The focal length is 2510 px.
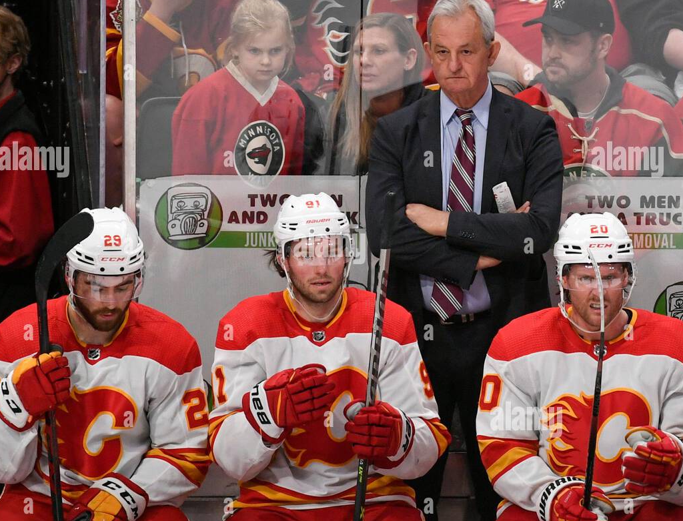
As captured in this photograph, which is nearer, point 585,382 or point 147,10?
point 585,382

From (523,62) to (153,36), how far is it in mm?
1267

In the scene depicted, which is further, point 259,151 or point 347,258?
point 259,151

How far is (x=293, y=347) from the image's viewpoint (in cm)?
685

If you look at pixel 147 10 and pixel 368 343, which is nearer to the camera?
pixel 368 343

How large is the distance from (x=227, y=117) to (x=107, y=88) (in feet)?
1.47

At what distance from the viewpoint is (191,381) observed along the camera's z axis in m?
6.87

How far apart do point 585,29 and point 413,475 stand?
8.12 feet

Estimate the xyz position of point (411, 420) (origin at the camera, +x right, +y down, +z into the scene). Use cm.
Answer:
(19, 43, 669)

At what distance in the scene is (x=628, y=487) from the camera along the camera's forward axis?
21.1 feet

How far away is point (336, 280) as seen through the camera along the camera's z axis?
680 cm

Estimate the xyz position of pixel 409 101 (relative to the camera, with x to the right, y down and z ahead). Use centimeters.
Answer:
(23, -54, 852)

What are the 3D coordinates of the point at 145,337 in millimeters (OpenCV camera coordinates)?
(-534, 211, 6840)

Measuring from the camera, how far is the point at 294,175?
339 inches

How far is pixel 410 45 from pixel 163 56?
85 centimetres

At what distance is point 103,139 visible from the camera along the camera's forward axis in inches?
337

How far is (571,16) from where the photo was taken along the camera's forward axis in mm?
8650

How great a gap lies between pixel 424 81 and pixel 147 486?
244 cm

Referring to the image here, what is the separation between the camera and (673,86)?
28.5ft

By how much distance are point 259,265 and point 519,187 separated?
1114 millimetres

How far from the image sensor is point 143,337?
22.5ft
